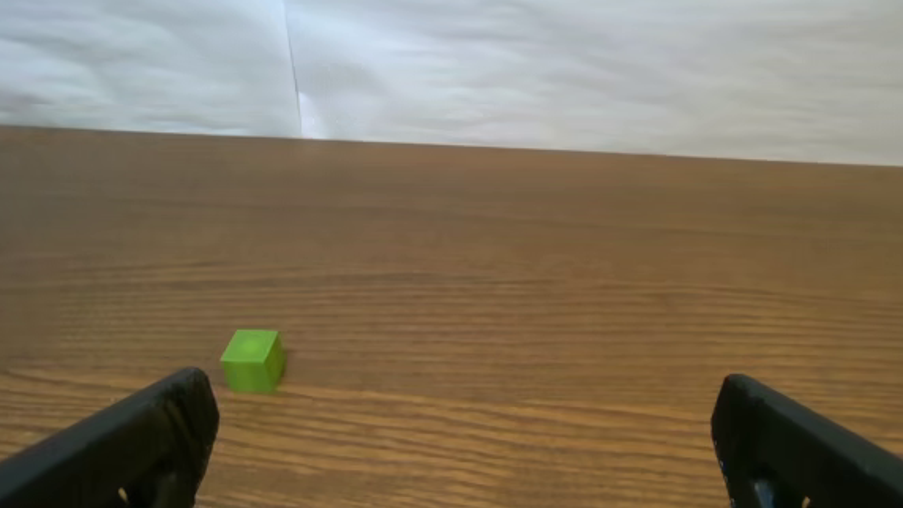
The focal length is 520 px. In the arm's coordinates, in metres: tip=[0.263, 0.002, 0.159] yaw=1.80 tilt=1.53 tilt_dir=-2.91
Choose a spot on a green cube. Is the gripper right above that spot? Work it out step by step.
Green cube: at (254, 358)
Going straight down, the gripper lands: below the picture
Offset right in the picture ≈ -0.119 m
Offset up in the picture ≈ 0.150 m
Picture right, in the arm's axes = (cos(yaw), sin(yaw)) = (cos(1.80), sin(1.80)) = (-0.227, 0.974)
Picture up, in the arm's axes = (-sin(yaw), cos(yaw)) = (-0.974, -0.227)
Move = offset right × picture right + offset up × picture up = -0.119 × (-0.227, 0.974) + 0.150 × (-0.974, -0.227) = (-0.119, -0.150) m
Target = tip + move = (0.263, 0.002) + (-0.119, -0.150) = (0.144, -0.148) m
Distance to move = √((-0.119)² + (-0.150)²) = 0.191 m
Lined up (within 0.02 m)? 0.191 ≥ 0.02, so no
